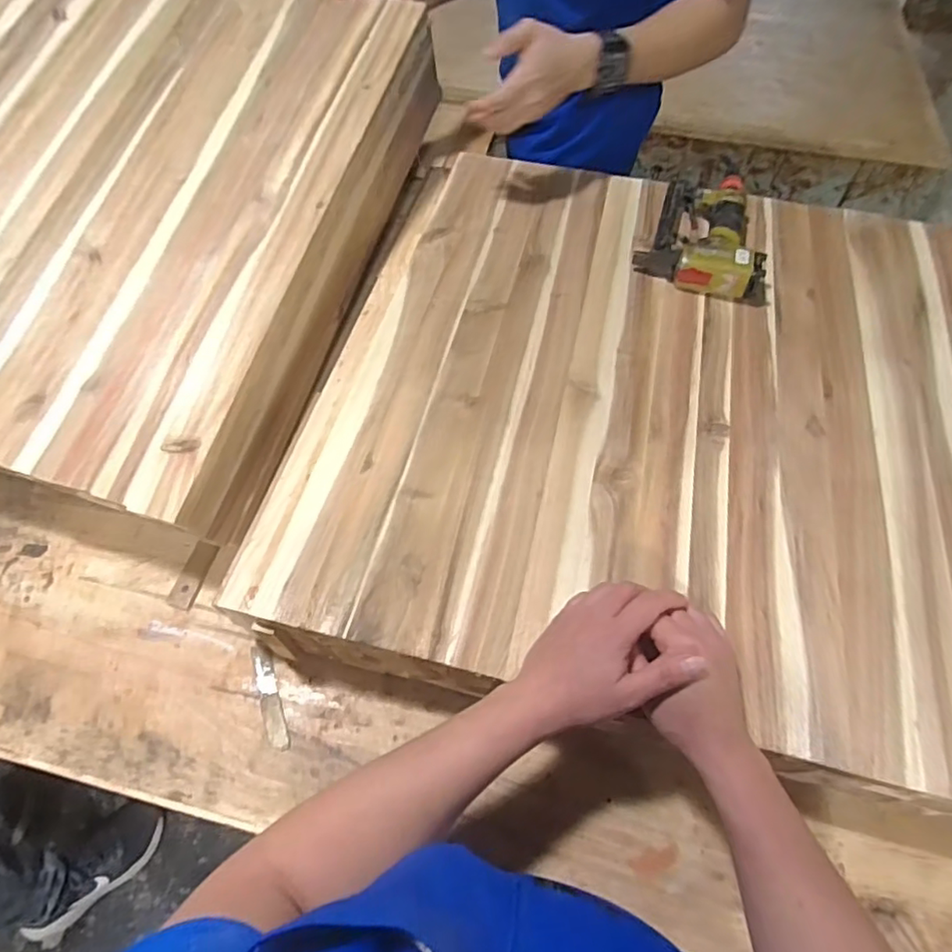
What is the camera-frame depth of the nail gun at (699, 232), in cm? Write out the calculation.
Edges: (632, 257), (766, 257)
True span across the line of sight ≈ 16.5 cm
Apparent span = 766 - 632 = 134 px
Focal length ≈ 580 px
Depth = focal length * true span / apparent span = 580 * 16.5 / 134 = 71.4 cm
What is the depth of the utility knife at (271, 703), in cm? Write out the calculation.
Edges: (258, 642), (281, 750)
True span across the line of sight ≈ 10.8 cm
Apparent span = sqrt((281 - 258)^2 + (750 - 642)^2) = 110 px
Depth = focal length * true span / apparent span = 580 * 10.8 / 110 = 56.9 cm
